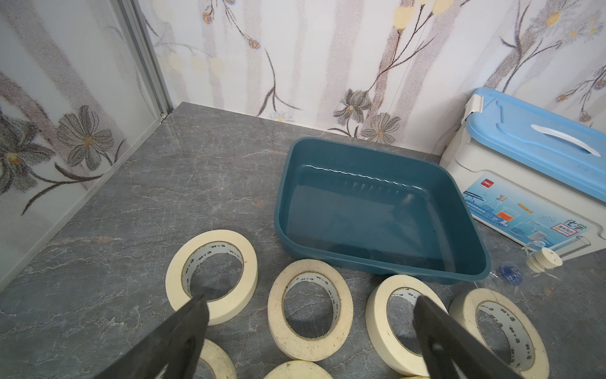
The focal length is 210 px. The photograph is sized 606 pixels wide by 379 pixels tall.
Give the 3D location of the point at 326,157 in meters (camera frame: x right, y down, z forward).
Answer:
(0.041, -0.062, 0.473)

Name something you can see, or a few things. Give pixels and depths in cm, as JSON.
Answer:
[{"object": "roll", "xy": [308, 267], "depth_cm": 31.4}]

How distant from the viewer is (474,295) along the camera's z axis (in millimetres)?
334

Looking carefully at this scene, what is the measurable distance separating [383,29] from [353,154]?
25.7 centimetres

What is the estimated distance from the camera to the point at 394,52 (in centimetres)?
47.9

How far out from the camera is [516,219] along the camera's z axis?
431mm

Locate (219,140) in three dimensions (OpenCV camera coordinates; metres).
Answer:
(-0.211, -0.104, 0.505)

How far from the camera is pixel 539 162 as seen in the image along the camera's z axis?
34.6cm

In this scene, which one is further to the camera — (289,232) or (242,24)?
(242,24)

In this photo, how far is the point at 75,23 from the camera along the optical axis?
0.356m

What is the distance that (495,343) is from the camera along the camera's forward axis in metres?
0.329

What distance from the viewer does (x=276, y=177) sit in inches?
18.03

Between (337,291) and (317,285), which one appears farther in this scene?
(317,285)

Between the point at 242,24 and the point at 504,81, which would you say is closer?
the point at 242,24

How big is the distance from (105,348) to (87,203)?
228 millimetres

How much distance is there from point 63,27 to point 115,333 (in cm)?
44.7

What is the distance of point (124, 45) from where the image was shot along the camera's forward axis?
45.1 centimetres

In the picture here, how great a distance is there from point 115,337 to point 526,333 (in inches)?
22.20
